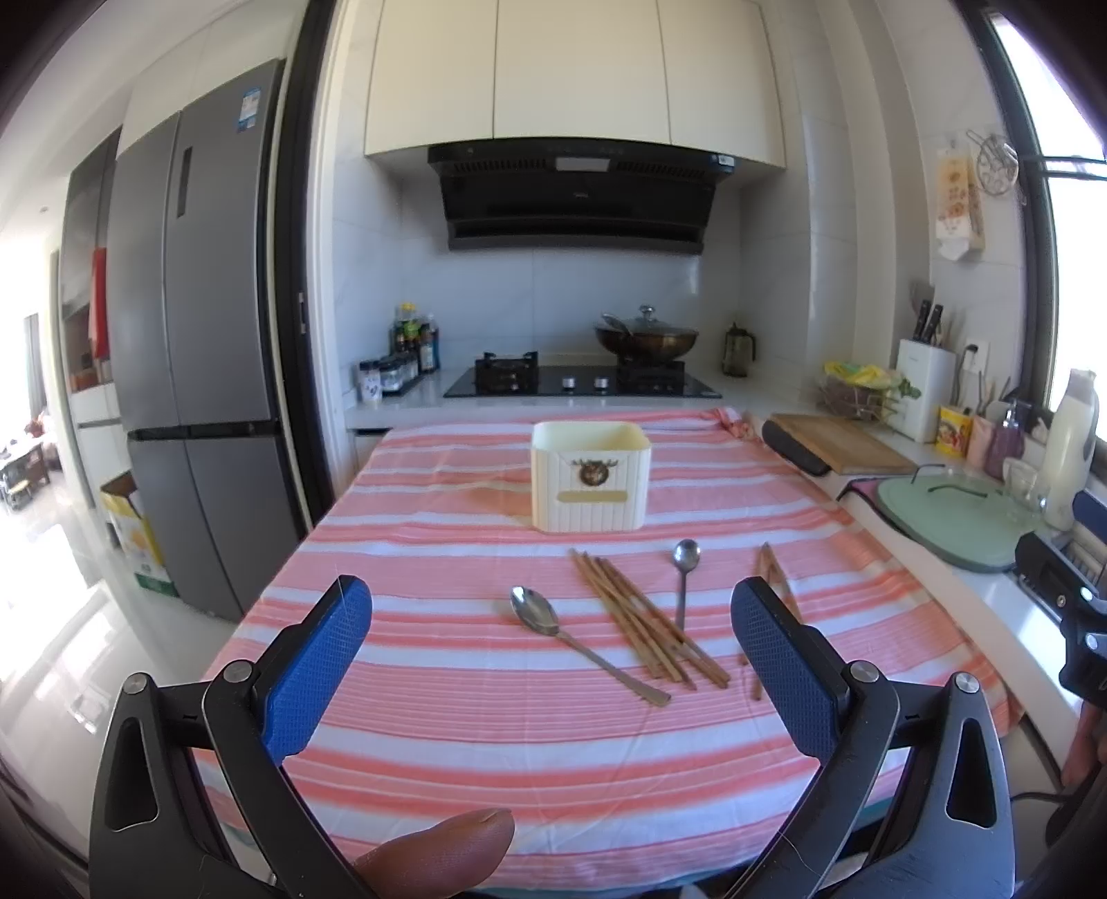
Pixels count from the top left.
<question>Is the cream utensil holder @ (589, 469) more than 10 in wide from edge to edge?
Options: No | Yes</question>
<answer>No</answer>
<question>Should the fridge @ (213, 247) go down or up in the frame in order to reach the large spoon @ (532, 606)?
Options: up | down</question>
<answer>down</answer>
<question>To bring the fridge @ (213, 247) to the cream utensil holder @ (589, 469), should the robot move it toward the left or the right side of the image?
Options: right | left</question>
<answer>right</answer>
<question>Someone wants to drag the wok to the fridge @ (213, 247). Do they drag it right or left in the picture?
Options: right | left</question>
<answer>left</answer>
<question>Which horizontal direction in the frame leads the small spoon @ (685, 554) to the fridge @ (213, 247)?
Options: left | right</question>
<answer>left</answer>
<question>Does moving the cream utensil holder @ (589, 469) to where the wok is mean moving it farther from the camera or closer to the camera?
Options: farther | closer</question>
<answer>farther</answer>
<question>To reach where the fridge @ (213, 247) sits, must the small spoon @ (685, 554) move closer to the camera or farther from the camera?
Options: farther | closer</question>
<answer>farther</answer>
